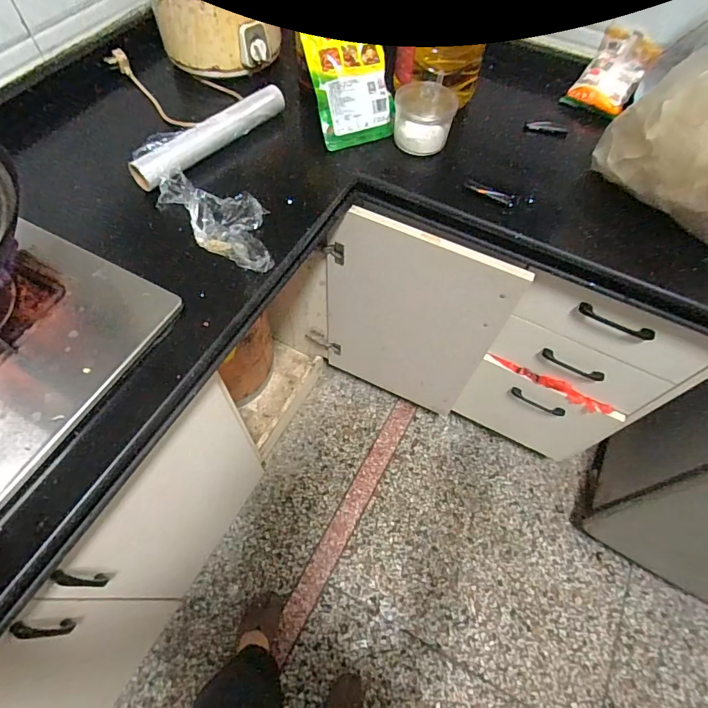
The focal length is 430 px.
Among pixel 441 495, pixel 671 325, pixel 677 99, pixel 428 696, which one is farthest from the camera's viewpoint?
pixel 441 495

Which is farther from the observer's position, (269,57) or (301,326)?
(301,326)

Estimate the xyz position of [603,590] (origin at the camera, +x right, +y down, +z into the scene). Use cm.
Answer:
(66.5, 63.2, 115.5)

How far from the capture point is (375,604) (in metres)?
1.11

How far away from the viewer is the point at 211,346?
56.9cm

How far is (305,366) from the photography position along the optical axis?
1.36 m

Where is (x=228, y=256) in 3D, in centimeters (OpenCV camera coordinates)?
(-18.6, -14.5, 64.1)

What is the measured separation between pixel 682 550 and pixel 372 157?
1.32m

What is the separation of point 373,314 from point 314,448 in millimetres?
496

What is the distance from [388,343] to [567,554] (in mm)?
770

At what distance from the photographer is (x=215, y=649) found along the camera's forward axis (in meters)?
1.05

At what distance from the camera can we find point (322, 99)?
723 mm

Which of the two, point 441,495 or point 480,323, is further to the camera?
point 441,495

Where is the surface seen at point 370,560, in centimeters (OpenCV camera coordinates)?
(4.4, 55.5, 116.5)

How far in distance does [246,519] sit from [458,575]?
595 millimetres

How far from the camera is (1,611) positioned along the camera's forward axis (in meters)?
0.43

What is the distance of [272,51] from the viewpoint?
0.82 m

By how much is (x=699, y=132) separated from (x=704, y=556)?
1112 mm

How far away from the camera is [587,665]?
106.9cm

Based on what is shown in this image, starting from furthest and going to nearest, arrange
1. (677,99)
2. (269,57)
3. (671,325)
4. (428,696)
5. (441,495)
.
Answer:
(441,495), (428,696), (269,57), (671,325), (677,99)

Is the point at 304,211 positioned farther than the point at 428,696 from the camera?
No

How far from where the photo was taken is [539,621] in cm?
111.2

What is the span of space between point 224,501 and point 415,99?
0.89 meters
